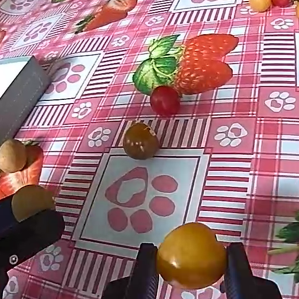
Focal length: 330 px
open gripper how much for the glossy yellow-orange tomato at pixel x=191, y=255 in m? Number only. 0.023
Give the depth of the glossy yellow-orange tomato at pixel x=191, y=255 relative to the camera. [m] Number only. 0.106
